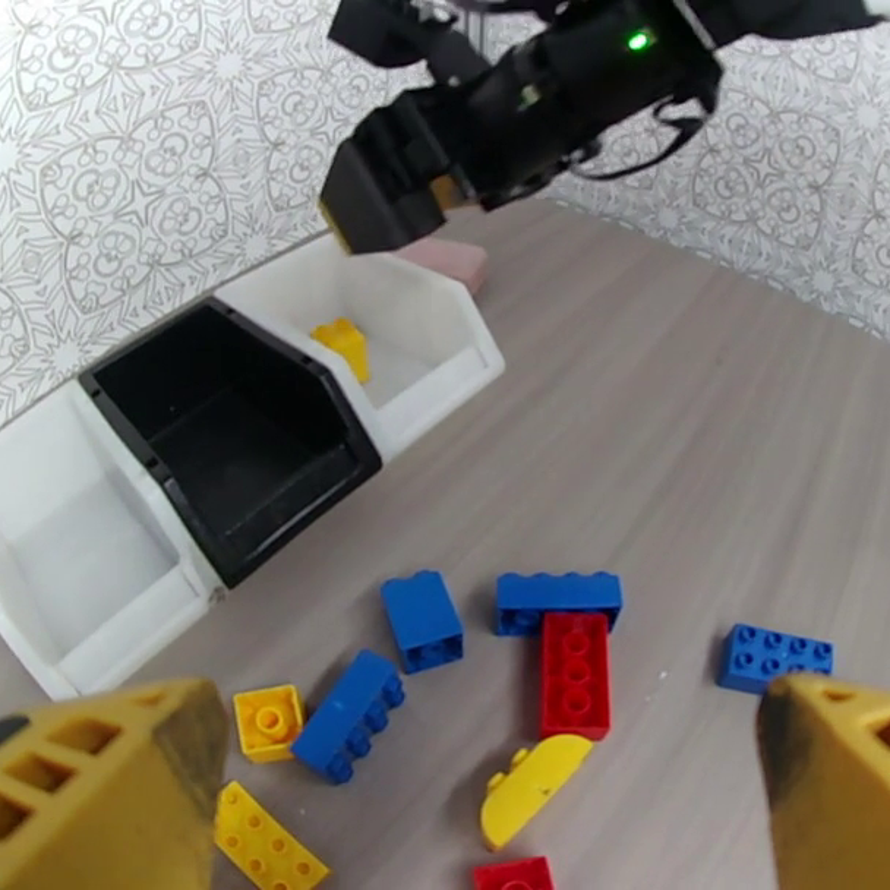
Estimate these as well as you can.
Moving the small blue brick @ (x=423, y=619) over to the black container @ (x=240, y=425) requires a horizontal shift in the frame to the left.
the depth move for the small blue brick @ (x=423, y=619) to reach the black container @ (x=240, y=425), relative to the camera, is farther
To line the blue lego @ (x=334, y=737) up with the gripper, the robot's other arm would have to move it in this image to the right.
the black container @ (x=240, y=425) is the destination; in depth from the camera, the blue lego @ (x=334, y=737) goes farther
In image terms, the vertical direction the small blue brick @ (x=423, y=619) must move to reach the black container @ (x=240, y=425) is up.
